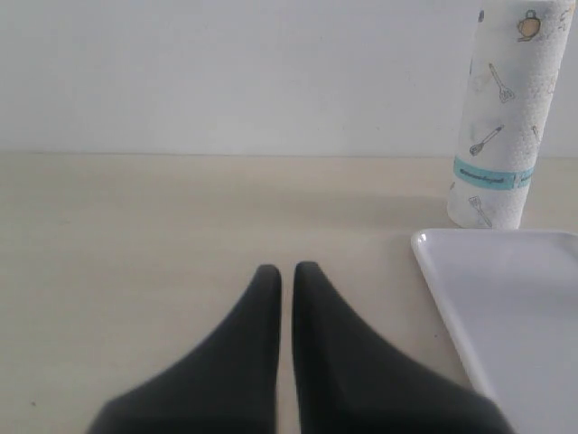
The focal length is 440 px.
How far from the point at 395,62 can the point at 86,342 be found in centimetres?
51.2

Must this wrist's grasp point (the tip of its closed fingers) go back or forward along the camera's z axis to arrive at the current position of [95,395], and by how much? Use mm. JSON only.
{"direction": "forward", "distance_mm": 201}

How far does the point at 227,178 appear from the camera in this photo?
0.632 m

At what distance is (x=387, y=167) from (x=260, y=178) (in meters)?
0.193

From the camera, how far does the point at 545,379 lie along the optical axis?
33.1cm

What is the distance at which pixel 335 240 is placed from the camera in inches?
19.38

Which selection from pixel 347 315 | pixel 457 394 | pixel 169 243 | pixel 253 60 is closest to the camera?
pixel 457 394

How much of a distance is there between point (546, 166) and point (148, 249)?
0.574 meters

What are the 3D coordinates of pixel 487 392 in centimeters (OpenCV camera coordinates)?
(14.3, 14.0, 32.1)

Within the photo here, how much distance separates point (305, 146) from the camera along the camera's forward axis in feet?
2.283

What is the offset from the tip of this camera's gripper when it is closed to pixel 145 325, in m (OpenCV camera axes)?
(-0.122, 0.078, 0.260)

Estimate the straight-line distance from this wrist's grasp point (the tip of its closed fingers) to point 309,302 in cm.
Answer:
2.9

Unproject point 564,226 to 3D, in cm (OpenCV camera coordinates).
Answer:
(32.1, 3.4, 52.0)

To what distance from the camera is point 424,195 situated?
0.589m

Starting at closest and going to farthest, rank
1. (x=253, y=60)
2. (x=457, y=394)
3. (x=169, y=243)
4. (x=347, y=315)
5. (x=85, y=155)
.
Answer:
(x=457, y=394) → (x=347, y=315) → (x=169, y=243) → (x=253, y=60) → (x=85, y=155)

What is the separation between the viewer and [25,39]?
624 mm

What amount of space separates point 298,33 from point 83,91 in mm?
326

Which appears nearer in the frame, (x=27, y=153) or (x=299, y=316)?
(x=299, y=316)

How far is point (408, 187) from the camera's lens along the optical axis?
0.607 m

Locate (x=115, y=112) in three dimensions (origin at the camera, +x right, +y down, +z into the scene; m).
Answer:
(-0.260, -0.127, 0.675)

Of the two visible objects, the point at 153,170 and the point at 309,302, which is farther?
the point at 153,170

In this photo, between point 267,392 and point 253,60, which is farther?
point 253,60

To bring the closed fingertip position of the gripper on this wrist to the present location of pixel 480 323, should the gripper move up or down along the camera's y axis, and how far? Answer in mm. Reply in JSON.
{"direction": "down", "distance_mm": 75}

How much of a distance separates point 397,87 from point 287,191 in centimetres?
22.4

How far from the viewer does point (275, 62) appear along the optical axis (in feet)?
2.069

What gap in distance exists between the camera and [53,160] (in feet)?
2.265

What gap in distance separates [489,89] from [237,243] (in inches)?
11.90
